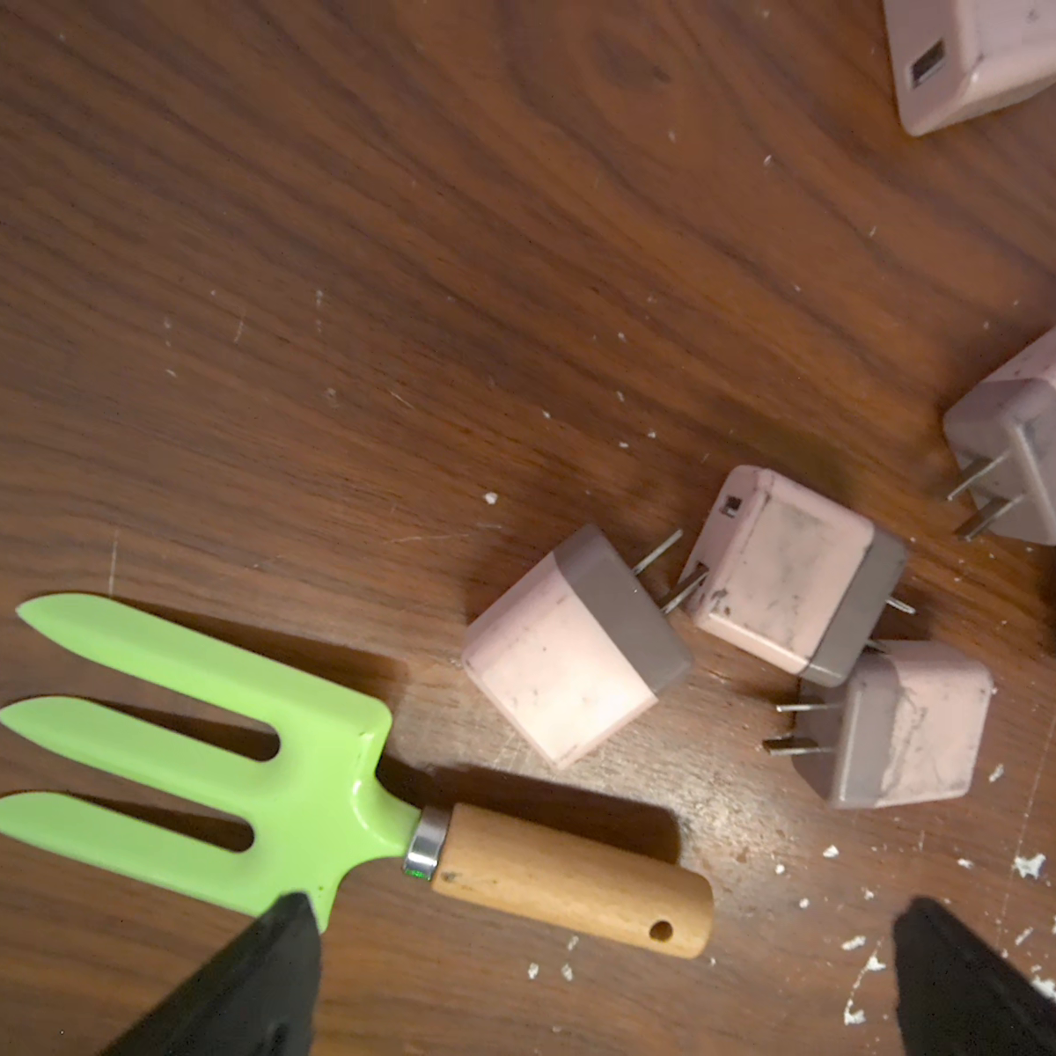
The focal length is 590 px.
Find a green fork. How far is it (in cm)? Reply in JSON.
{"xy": [326, 819], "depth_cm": 15.3}
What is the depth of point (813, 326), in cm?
16.0
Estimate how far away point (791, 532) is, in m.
0.14
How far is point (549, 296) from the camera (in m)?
0.15
